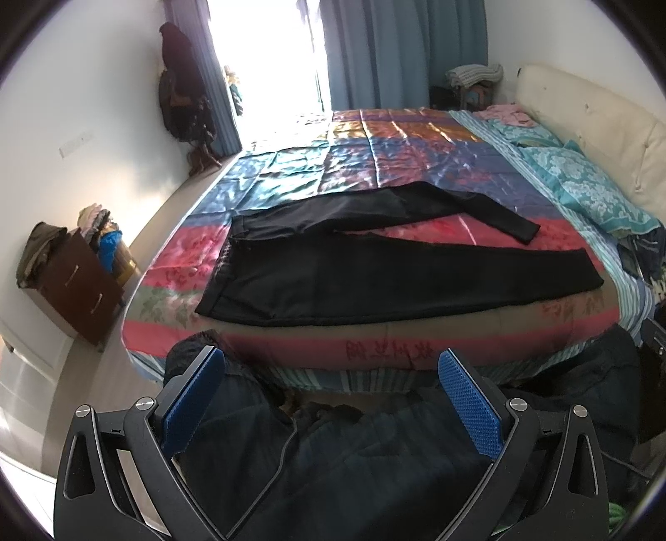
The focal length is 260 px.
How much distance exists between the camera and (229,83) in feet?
7.51

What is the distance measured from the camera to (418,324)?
0.40 metres

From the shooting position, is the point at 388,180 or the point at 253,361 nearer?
the point at 253,361

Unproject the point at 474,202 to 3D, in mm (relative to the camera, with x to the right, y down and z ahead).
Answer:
(400, -202, 607)

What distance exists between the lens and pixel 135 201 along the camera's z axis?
1667 millimetres

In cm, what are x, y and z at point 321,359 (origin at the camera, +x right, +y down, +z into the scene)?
(-1.4, 14.2, 42.1)

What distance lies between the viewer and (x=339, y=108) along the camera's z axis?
2187 mm

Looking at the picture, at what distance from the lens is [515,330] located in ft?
1.20

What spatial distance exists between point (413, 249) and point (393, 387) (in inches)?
10.93

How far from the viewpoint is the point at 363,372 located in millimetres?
427

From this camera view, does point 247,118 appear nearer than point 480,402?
No

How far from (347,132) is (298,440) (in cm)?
131.2

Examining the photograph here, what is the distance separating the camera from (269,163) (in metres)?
0.97

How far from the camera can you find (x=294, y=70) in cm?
231.0

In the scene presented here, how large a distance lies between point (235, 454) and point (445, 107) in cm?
279.8

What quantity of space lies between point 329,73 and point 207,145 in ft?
4.75

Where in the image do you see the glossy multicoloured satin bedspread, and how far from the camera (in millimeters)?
[416, 158], 878 millimeters

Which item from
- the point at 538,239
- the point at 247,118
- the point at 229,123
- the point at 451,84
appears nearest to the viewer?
the point at 538,239

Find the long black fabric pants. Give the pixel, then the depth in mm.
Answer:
(374, 266), 481 mm
